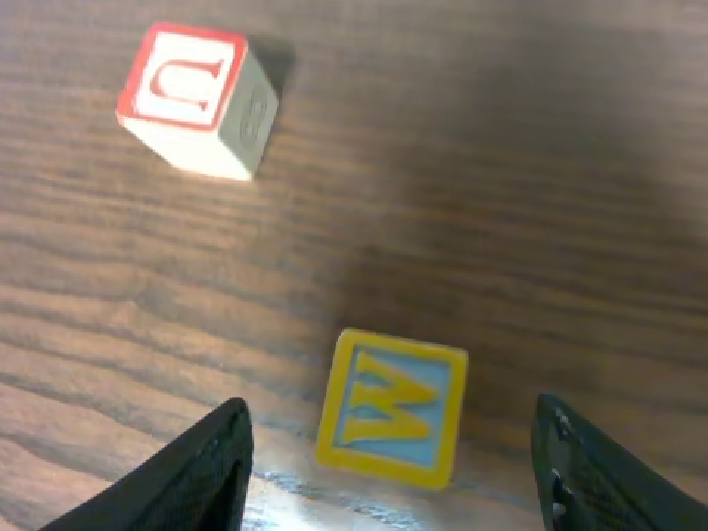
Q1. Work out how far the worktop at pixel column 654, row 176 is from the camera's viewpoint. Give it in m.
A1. 0.137 m

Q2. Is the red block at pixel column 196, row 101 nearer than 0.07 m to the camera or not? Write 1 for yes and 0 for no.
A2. 0

